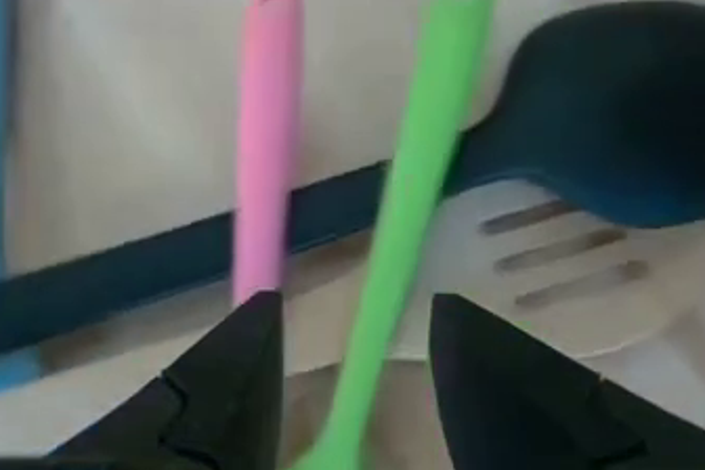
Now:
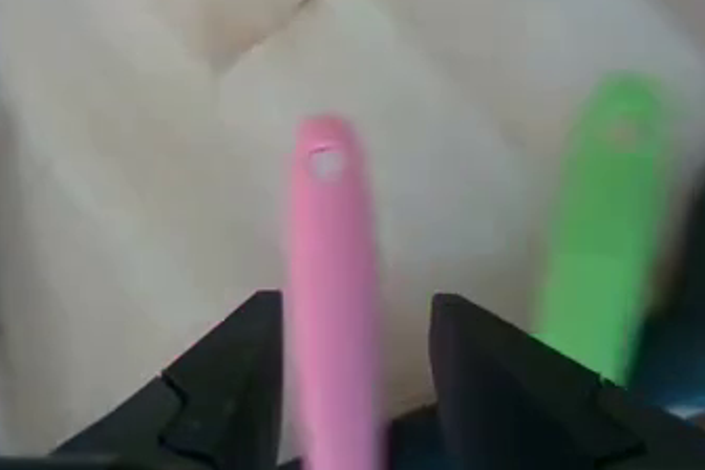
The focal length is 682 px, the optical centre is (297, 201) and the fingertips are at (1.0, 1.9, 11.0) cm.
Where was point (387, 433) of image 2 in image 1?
[289, 196]
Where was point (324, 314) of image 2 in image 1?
[261, 97]
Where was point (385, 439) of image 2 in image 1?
[288, 201]
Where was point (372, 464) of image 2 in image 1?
[278, 216]
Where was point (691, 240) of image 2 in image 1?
[507, 82]
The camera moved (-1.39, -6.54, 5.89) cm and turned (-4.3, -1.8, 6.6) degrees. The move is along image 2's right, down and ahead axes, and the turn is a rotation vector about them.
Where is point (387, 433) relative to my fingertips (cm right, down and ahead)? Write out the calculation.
In image 1: (289, 196)
Lens distortion: small
Without the rotation = (289, 196) rotated by (4.3, 1.8, -6.6) degrees = (307, 145)
Disparity in y = 145 - 433 = -288 px
Pixels from centre = 145 - 201 = -56 px
Depth = (focal length * move down - pixels from centre * move ahead) / disparity = (682 * (-6.54) - (-56) * 5.89) / (-288) = (-4460.28 - (-329.84)) / (-288) = -4130.44 / (-288) = 14.3 cm
Right of the camera = (x - centre x) * depth / focal length = (387 - 297) * 14.3 / 682 = 1.9 cm
Down from the camera = (y - centre y) * depth / focal length = (433 - 201) * 14.3 / 682 = 4.9 cm
Offset = (right, down, depth) - fingertips = (1.9, 4.9, 14.3) - (1.0, 1.9, 11.0) = (0.9, 3.0, 3.3) cm
Would the fingertips close on that exact spot? no
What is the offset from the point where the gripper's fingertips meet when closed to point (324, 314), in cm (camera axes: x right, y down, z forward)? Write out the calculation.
In image 1: (261, 97)
Lens distortion: small
Without the rotation = (261, 97) rotated by (4.3, 1.8, -6.6) degrees = (267, 48)
Disparity in y = 48 - 314 = -266 px
Pixels from centre = 48 - 201 = -153 px
Depth = (focal length * move down - pixels from centre * move ahead) / disparity = (682 * (-6.54) - (-153) * 5.89) / (-266) = (-4460.28 - (-901.17)) / (-266) = -3559.11 / (-266) = 13.4 cm
Right of the camera = (x - centre x) * depth / focal length = (324 - 297) * 13.4 / 682 = 0.5 cm
Down from the camera = (y - centre y) * depth / focal length = (314 - 201) * 13.4 / 682 = 2.2 cm
Offset = (right, down, depth) - fingertips = (0.5, 2.2, 13.4) - (1.0, 1.9, 11.0) = (-0.5, 0.3, 2.4) cm
Would the fingertips close on that exact spot? no
